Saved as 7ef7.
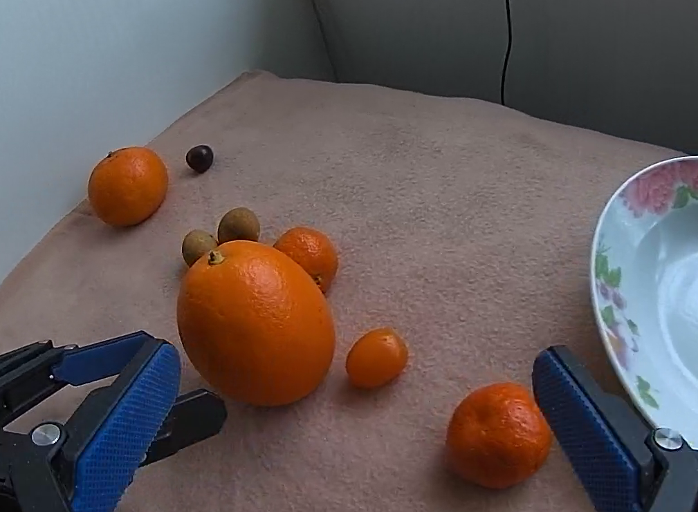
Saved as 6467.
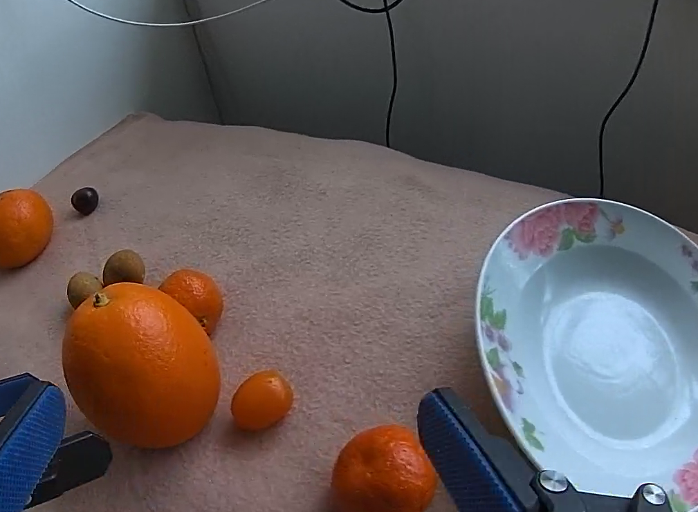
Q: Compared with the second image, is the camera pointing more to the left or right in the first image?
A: left
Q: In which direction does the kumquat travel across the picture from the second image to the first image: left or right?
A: right
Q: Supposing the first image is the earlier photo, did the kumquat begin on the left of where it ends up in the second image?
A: no
